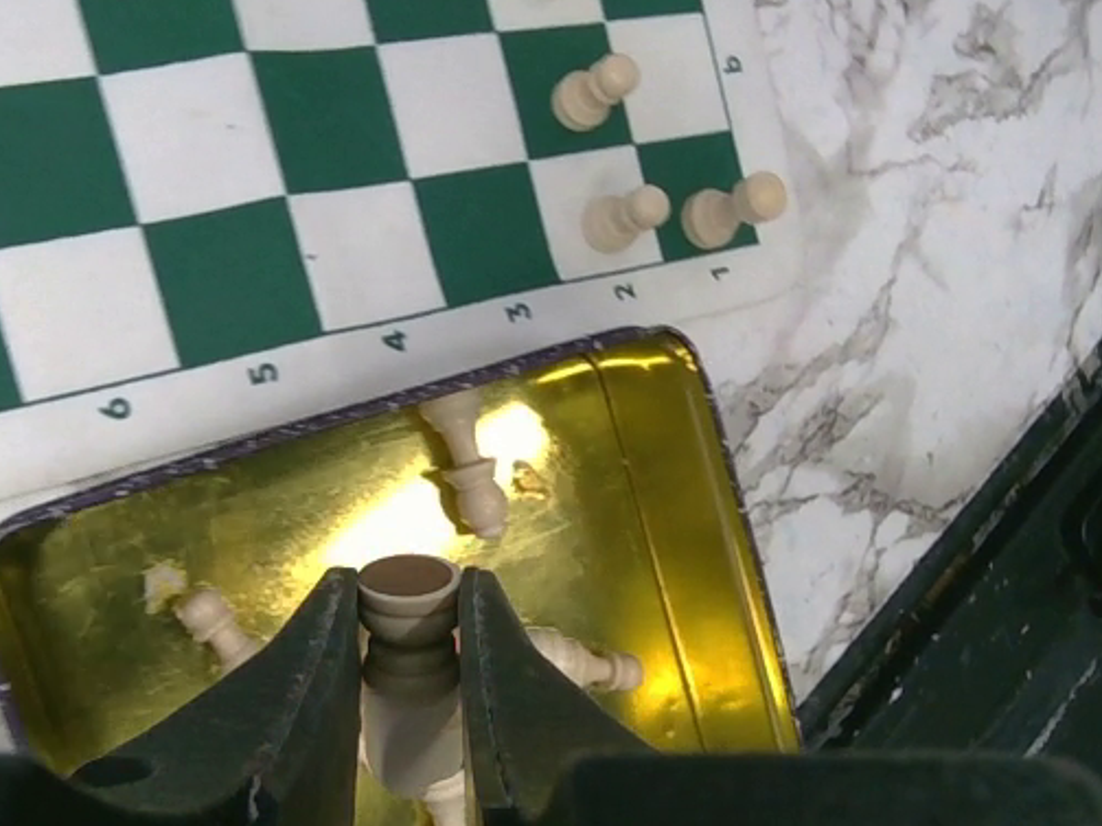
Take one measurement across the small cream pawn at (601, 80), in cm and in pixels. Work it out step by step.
True size ≈ 2.7 cm
Edges: (560, 122), (625, 57)
Apparent size = √((625 - 560)² + (122 - 57)²) = 92 px
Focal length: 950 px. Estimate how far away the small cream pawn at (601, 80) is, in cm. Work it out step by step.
Distance = focal length × true size / apparent size = 950 × 2.7 / 92 = 27.9 cm
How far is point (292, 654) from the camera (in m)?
0.105
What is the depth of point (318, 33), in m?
0.249
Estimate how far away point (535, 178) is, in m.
0.274
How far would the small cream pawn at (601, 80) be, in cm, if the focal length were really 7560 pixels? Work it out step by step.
Distance = focal length × true size / apparent size = 7560 × 2.7 / 92 = 221.9 cm
